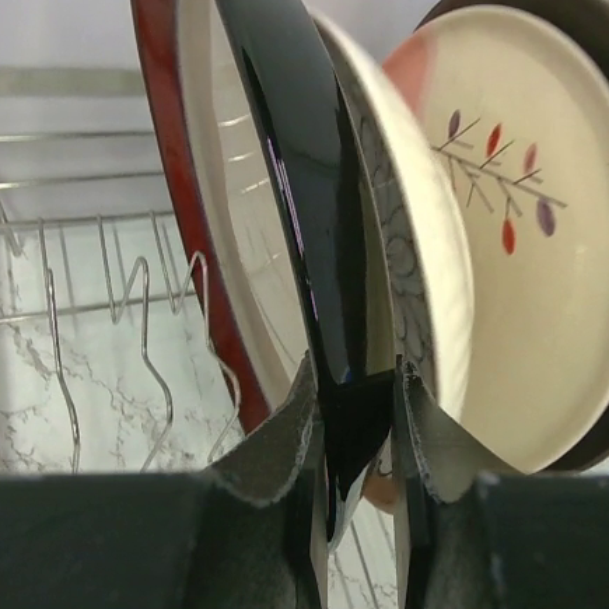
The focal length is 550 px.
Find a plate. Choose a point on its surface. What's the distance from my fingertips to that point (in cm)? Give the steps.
Where the fingertips would meet: at (364, 372), depth ≈ 14.9 cm
Plate: at (521, 118), depth ≈ 22.2 cm
Forward = object depth − fingertip depth = 22.2 − 14.9 = 7.3 cm
Right of the fingertips ≈ 6.3 cm
Down from the fingertips ≈ -9.3 cm
Straight-line distance = √(forward² + right² + down²) = √(7.3² + 6.3² + (-9.3)²) = 13.4 cm
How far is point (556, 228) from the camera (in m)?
0.209
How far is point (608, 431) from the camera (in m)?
0.206
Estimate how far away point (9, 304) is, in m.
0.302
